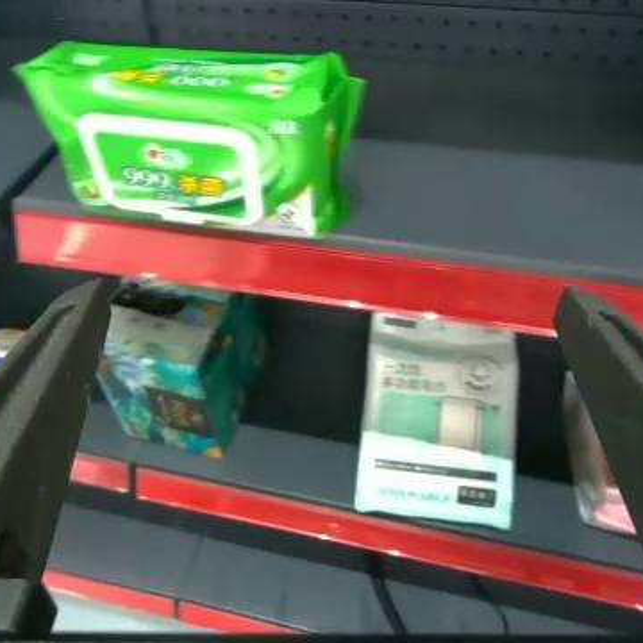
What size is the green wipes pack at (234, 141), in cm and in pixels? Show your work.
Real size ~ 17.8 cm
Edge pixels: (51, 133), (345, 146)
Apparent size = sqrt((345 - 51)**2 + (146 - 133)**2) = 294 px
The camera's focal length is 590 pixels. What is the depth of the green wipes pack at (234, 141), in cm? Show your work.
Distance = focal length * real size / apparent size = 590 * 17.8 / 294 = 35.7 cm
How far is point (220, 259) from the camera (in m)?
0.397
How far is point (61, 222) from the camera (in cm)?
41.0
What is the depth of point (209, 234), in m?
0.391
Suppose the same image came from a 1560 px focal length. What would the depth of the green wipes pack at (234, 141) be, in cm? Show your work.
Distance = focal length * real size / apparent size = 1560 * 17.8 / 294 = 94.4 cm
